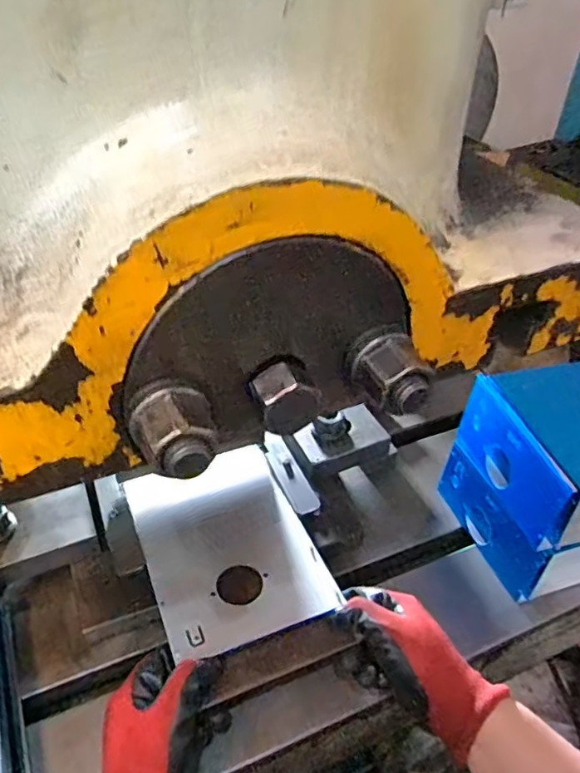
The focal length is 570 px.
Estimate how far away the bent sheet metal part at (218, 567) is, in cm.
54.0
